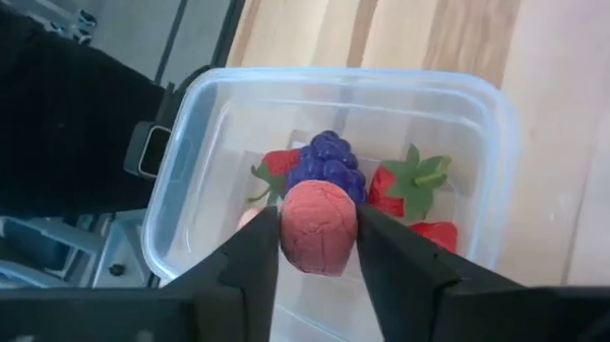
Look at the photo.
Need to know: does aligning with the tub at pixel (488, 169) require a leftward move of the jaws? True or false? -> False.
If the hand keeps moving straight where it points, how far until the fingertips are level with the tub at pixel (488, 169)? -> 0.2 inches.
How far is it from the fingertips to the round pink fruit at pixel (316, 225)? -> 0.6 inches.
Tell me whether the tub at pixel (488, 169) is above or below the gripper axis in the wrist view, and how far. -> Up by 0.6 inches.
